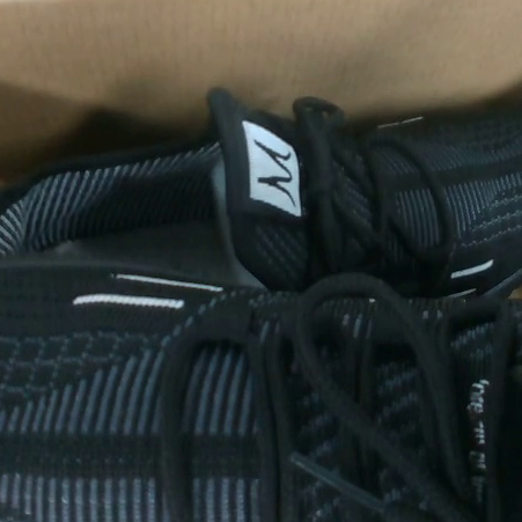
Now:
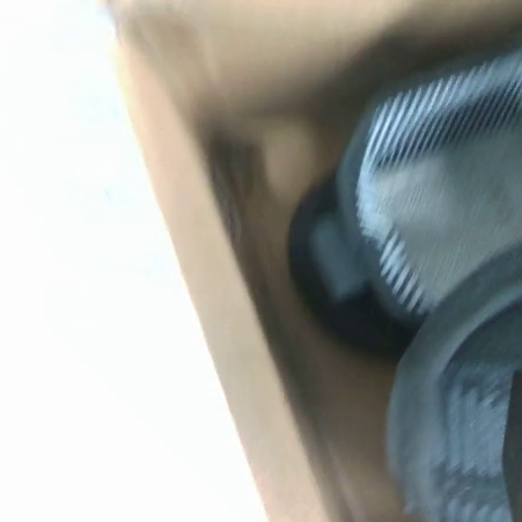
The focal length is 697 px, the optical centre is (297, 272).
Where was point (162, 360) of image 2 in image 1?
out of view
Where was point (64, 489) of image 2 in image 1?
out of view
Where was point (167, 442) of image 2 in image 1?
out of view
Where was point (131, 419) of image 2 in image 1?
out of view
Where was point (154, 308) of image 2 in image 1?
out of view
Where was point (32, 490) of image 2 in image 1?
out of view
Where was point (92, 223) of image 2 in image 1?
out of view
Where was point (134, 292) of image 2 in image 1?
out of view
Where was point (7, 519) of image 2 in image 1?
out of view
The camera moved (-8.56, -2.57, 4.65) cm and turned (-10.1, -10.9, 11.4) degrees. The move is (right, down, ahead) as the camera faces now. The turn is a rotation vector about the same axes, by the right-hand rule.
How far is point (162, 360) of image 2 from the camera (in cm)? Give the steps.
Match in image 1: out of view, so can't triangulate
Depth by eye ≈ 28.7 cm
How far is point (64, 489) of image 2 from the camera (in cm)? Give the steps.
Match in image 1: out of view, so can't triangulate
Depth by eye ≈ 28.3 cm
